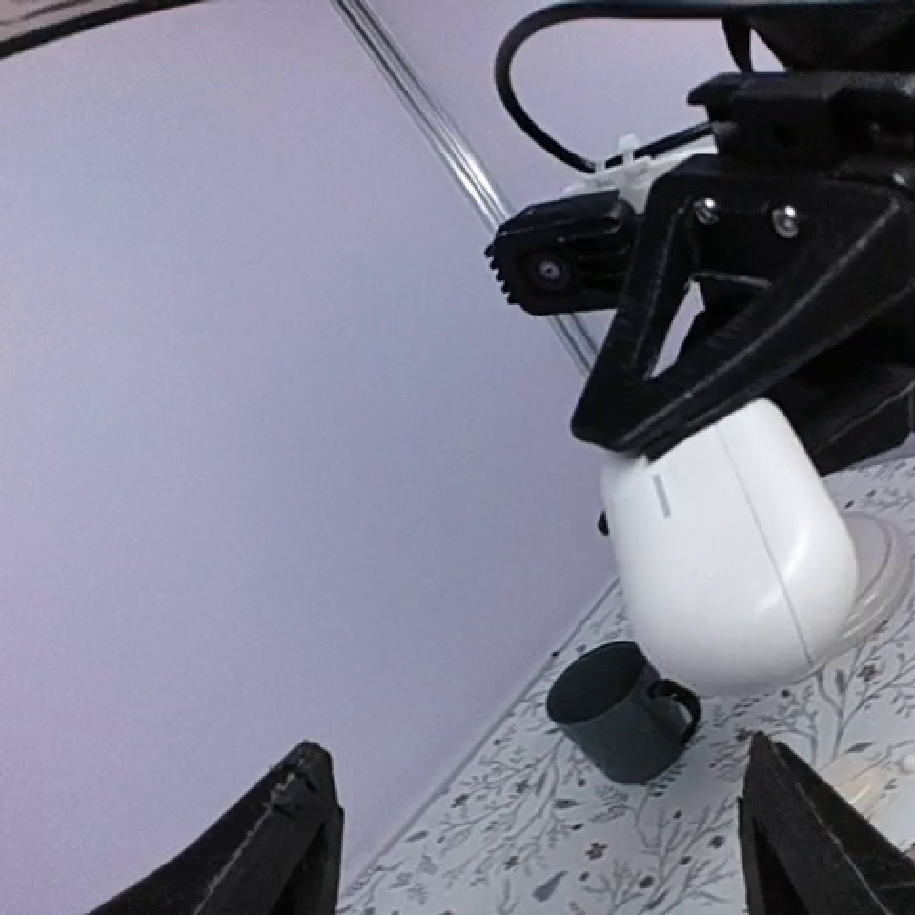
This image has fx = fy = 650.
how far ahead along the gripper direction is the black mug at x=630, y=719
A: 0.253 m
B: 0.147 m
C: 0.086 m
A
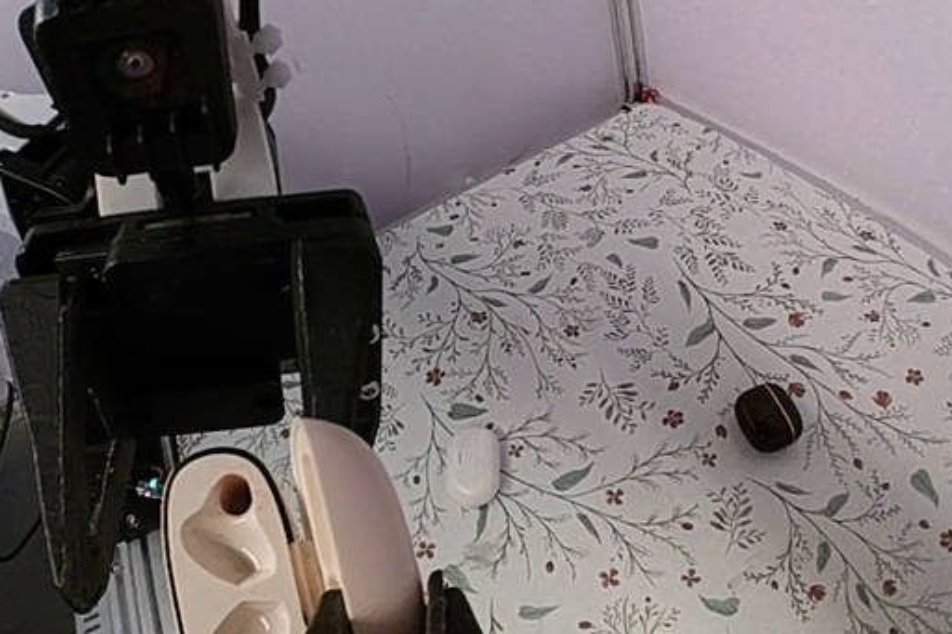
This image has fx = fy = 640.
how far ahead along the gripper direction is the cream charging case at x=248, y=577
0.006 m
